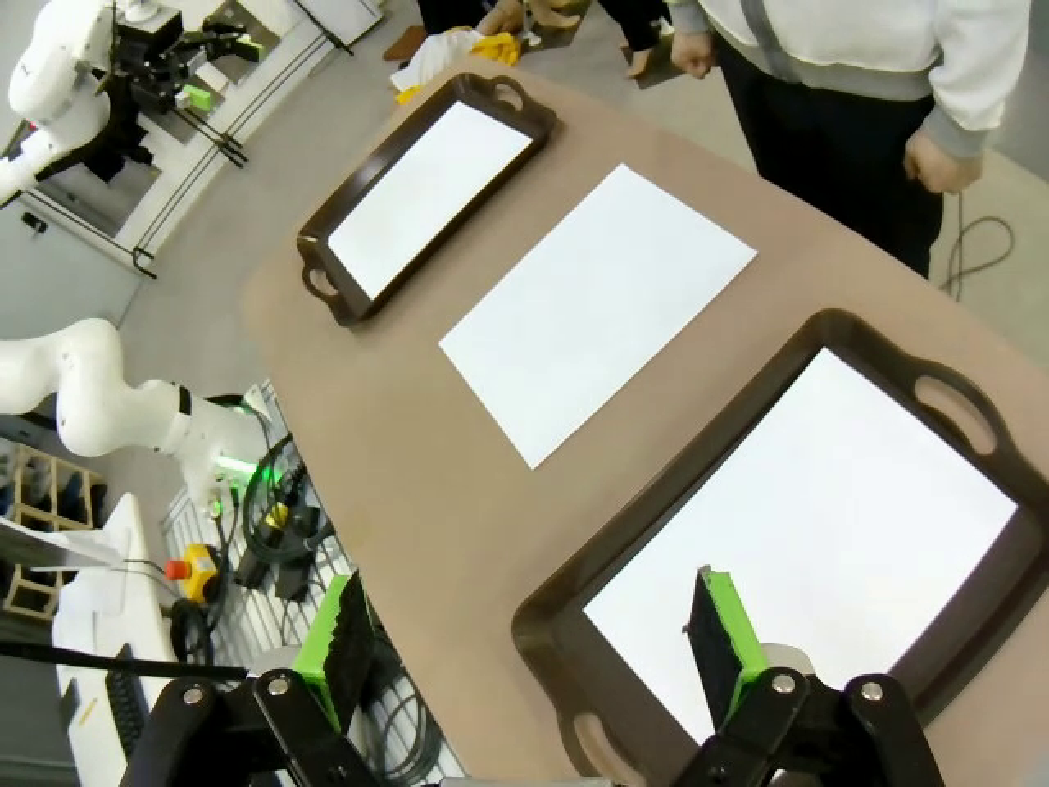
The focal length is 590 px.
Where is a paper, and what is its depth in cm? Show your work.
Position in the image: (631, 263)
Edges: (485, 406), (689, 209)
Apparent size = √((689 - 485)² + (406 - 209)²) = 284 px
Actual size ≈ 29.4 cm
Distance from the camera = focal length · actual size / apparent size = 590 · 29.4 / 284 = 61.1 cm
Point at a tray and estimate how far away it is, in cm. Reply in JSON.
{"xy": [584, 676], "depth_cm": 45.2}
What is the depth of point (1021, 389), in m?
0.354
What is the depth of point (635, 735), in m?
0.413
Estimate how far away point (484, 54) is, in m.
2.312
